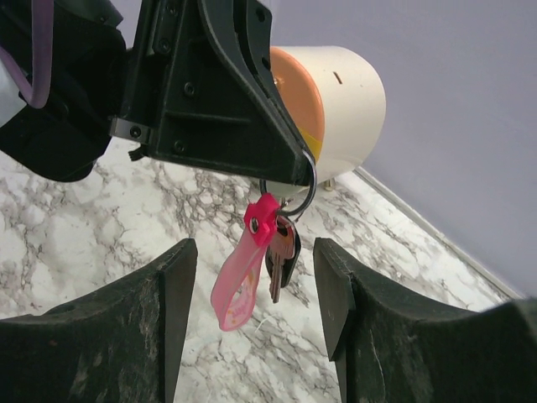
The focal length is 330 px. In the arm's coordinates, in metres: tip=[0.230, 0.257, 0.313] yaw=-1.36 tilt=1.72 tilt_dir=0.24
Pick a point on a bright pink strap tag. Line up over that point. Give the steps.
Bright pink strap tag: at (239, 277)
Going straight down, the gripper lands at: (252, 252)
Gap right in the image ≈ -0.002 m
Gap up in the image ≈ 0.002 m
Image right, in the arm's axes = (cos(yaw), sin(yaw)) = (cos(-1.36), sin(-1.36)) = (0.209, -0.978)
Image up, in the arm's axes = (-sin(yaw), cos(yaw)) = (0.978, 0.209)
Move = gap right × image right + gap up × image up = -0.002 × (0.209, -0.978) + 0.002 × (0.978, 0.209) = (0.002, 0.002) m
Goal = tip + move = (0.230, 0.257) + (0.002, 0.002) = (0.232, 0.259) m
Distance to move = √(0.002² + 0.002²) = 0.003 m
Already lined up (within 0.02 m)? 0.003 < 0.02, so yes
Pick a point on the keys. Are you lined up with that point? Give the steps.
Keys: at (284, 249)
Going straight down, the gripper lands at: (252, 252)
Gap right in the image ≈ 0.016 m
Gap up in the image ≈ 0.005 m
Image right, in the arm's axes = (cos(yaw), sin(yaw)) = (cos(-1.36), sin(-1.36)) = (0.209, -0.978)
Image up, in the arm's axes = (-sin(yaw), cos(yaw)) = (0.978, 0.209)
Move = gap right × image right + gap up × image up = 0.016 × (0.209, -0.978) + 0.005 × (0.978, 0.209) = (0.008, -0.015) m
Goal = tip + move = (0.230, 0.257) + (0.008, -0.015) = (0.238, 0.242) m
Distance to move = √(0.008² + (-0.015)²) = 0.017 m
Lined up (within 0.02 m)? 0.017 < 0.02, so yes
